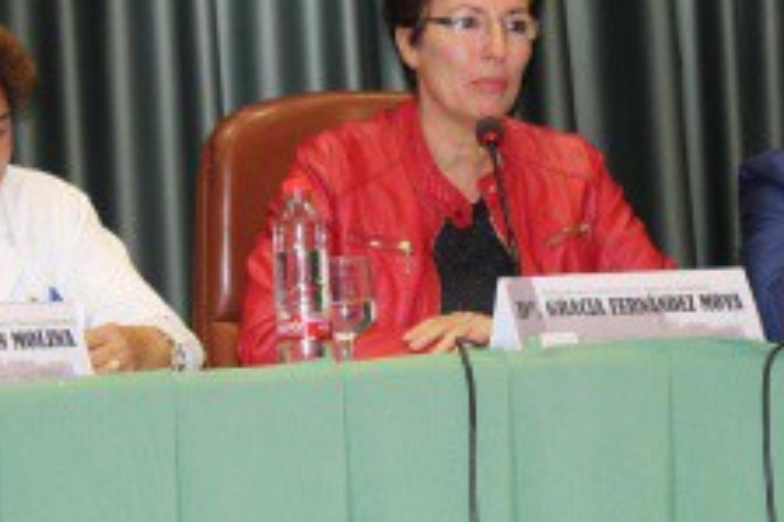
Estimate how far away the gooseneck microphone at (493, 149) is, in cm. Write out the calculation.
Opposite edges: (498, 118), (515, 266)
Physical size parallel to the image plane ~ 19.5 cm
Size in the image = sqrt((515 - 498)**2 + (266 - 118)**2) = 149 px
Focal length ~ 3880 px
Depth = focal length * physical size / size in the image = 3880 * 19.5 / 149 = 507.8 cm
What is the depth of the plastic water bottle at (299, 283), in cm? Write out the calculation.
Opposite edges: (297, 183), (303, 361)
Physical size parallel to the image plane ~ 21.4 cm
Size in the image = sqrt((303 - 297)**2 + (361 - 183)**2) = 178 px
Depth = focal length * physical size / size in the image = 3880 * 21.4 / 178 = 466.5 cm
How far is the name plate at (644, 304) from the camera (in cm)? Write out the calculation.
Opposite edges: (493, 314), (756, 302)
Physical size parallel to the image plane ~ 28.0 cm
Size in the image = sqrt((756 - 493)**2 + (314 - 302)**2) = 263 px
Depth = focal length * physical size / size in the image = 3880 * 28.0 / 263 = 413.1 cm
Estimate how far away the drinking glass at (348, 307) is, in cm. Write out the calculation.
Opposite edges: (351, 255), (351, 359)
Physical size parallel to the image plane ~ 12.3 cm
Size in the image = 359 - 255 = 104 px
Depth = focal length * physical size / size in the image = 3880 * 12.3 / 104 = 458.9 cm
